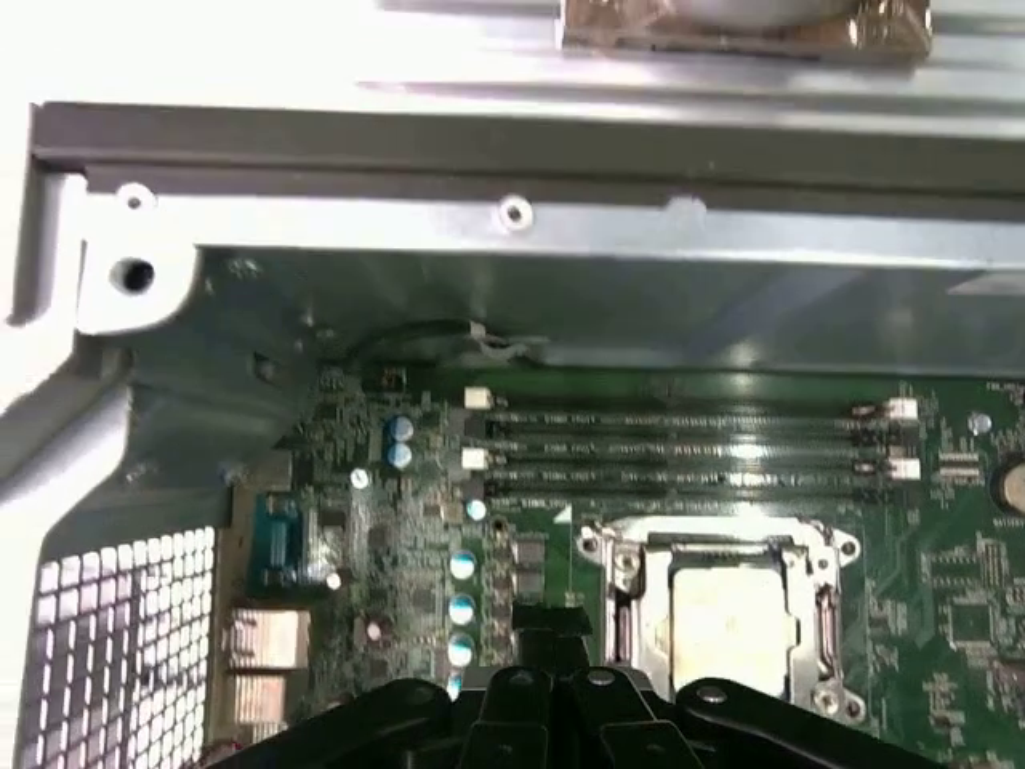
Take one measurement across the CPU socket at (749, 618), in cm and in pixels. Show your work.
Actual size ≈ 8.3 cm
Edge pixels: (605, 616), (838, 620)
Size in pixels = √((838 - 605)² + (620 - 616)²) = 233 px
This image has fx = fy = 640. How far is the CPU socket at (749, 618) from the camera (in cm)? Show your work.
Depth = focal length · actual size / size in pixels = 640 · 8.3 / 233 = 22.8 cm
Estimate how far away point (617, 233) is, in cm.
8.5
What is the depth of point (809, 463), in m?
0.232
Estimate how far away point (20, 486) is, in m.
0.091
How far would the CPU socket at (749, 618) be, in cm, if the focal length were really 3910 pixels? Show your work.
Depth = focal length · actual size / size in pixels = 3910 · 8.3 / 233 = 139.3 cm
